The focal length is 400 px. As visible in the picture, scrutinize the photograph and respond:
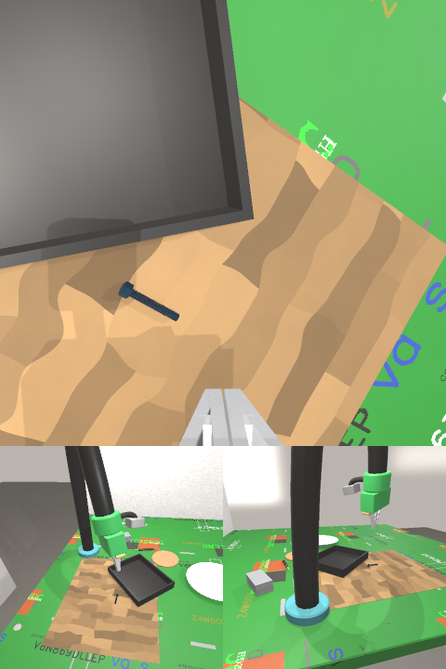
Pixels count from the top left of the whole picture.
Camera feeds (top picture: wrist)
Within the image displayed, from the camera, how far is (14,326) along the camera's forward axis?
20.6cm

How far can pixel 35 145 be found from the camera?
0.642ft

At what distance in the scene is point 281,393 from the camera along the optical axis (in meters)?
0.26

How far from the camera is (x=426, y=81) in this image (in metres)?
0.27

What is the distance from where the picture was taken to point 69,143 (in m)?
0.20

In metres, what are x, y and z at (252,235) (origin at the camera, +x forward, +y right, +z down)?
(0.243, 0.017, 0.007)

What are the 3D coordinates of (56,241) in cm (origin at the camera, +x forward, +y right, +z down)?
(19.3, -8.2, 0.9)

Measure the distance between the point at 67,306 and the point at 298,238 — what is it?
5.60 inches

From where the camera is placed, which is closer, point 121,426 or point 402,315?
point 121,426

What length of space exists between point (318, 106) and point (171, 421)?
211mm

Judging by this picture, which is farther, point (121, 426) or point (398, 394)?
point (398, 394)

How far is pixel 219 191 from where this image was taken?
0.23 metres

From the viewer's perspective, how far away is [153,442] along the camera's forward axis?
0.786ft

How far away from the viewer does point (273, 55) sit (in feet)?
0.76

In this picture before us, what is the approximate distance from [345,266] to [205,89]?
0.468 ft

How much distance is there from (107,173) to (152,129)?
0.03m
